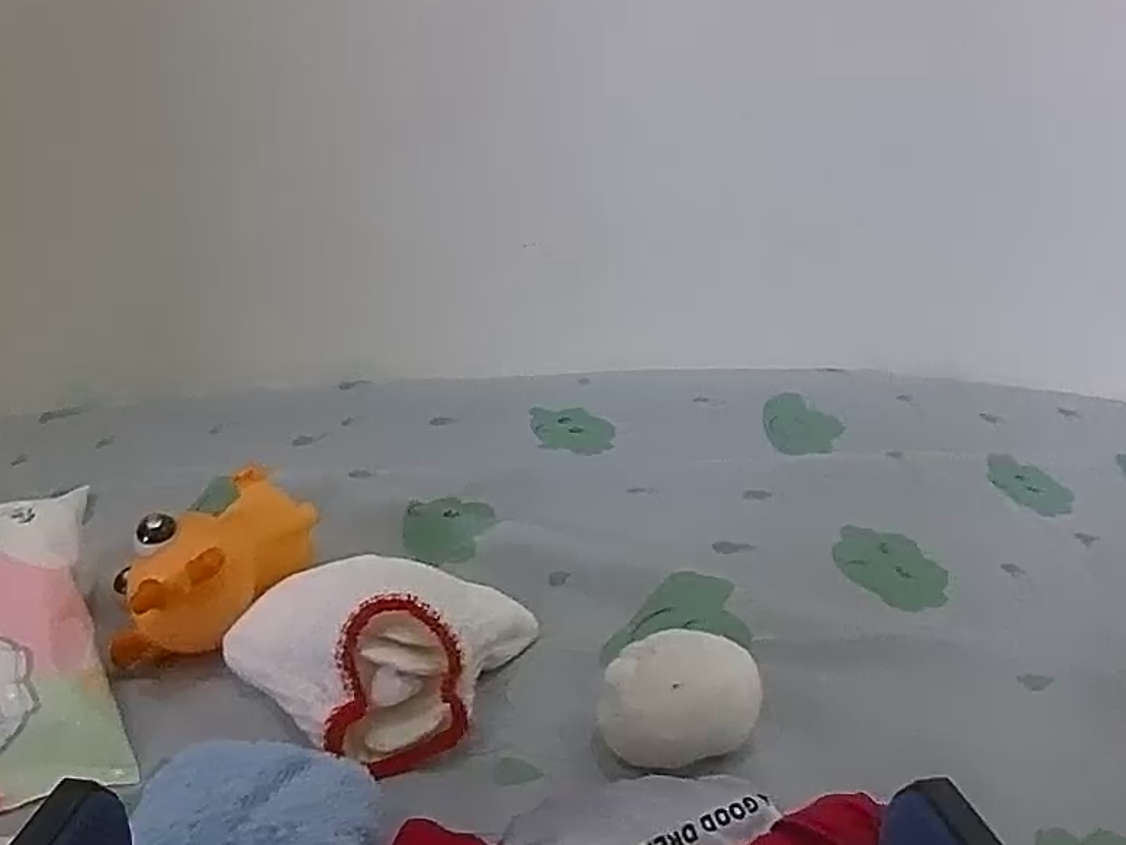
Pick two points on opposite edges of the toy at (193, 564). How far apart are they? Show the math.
Actual size ≈ 4.4 cm
Endpoints: (149, 514), (240, 616)
Size in pixels = √((240 - 149)² + (616 - 514)²) = 137 px
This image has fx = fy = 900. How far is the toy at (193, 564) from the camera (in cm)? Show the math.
Distance from the camera = focal length · actual size / size in pixels = 900 · 4.4 / 137 = 28.9 cm
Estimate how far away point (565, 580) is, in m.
0.323
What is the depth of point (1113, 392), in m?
0.482
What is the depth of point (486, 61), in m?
0.447
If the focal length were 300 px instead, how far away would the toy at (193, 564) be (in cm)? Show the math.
Distance from the camera = focal length · actual size / size in pixels = 300 · 4.4 / 137 = 9.6 cm
